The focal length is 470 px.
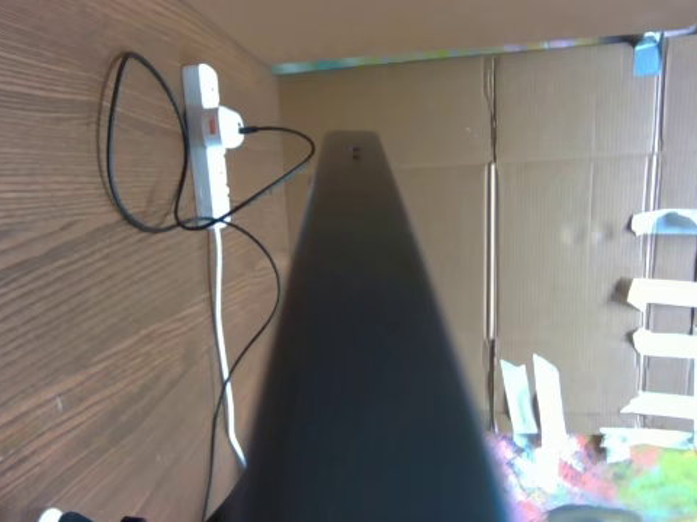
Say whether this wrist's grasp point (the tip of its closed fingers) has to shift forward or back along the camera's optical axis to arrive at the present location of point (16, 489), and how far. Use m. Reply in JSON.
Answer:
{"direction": "back", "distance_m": 0.035}

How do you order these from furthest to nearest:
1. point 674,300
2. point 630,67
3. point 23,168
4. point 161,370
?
point 674,300
point 630,67
point 161,370
point 23,168

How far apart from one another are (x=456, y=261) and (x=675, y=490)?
706 mm

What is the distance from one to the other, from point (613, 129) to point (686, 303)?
0.389m

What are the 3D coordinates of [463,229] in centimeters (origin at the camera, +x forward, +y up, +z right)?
(102.5, 6.7, 24.4)

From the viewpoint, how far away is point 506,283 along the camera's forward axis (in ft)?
3.397

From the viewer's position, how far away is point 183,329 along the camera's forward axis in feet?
1.831

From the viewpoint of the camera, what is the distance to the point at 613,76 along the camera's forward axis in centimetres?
93.7

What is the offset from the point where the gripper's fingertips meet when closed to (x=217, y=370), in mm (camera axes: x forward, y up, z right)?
(556, -120, -178)

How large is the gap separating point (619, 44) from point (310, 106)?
61.3 centimetres

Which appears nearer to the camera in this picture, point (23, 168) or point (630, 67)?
point (23, 168)

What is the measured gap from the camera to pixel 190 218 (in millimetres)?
585

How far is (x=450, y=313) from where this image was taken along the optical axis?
1.063 m

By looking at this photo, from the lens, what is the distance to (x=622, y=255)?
998mm

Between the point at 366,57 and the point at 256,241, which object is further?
the point at 366,57

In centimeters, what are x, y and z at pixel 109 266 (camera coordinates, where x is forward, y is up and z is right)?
(42.2, -0.5, -22.1)

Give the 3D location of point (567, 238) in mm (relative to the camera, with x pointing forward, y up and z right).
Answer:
(1004, 47, 451)

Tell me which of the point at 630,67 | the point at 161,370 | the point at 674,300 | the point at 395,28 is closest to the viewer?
the point at 161,370

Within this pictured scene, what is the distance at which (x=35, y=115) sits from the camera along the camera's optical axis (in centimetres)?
33.8

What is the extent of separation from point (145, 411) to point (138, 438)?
27mm

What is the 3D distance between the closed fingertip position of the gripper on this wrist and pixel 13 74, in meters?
0.364

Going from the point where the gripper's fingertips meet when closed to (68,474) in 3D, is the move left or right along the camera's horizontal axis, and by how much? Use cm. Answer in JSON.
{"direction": "left", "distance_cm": 3.5}

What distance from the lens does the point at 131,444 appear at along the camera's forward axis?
0.290 feet

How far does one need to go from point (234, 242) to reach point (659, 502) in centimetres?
110.2

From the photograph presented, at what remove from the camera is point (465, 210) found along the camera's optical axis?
1018 millimetres

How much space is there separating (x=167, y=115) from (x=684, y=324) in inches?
41.89
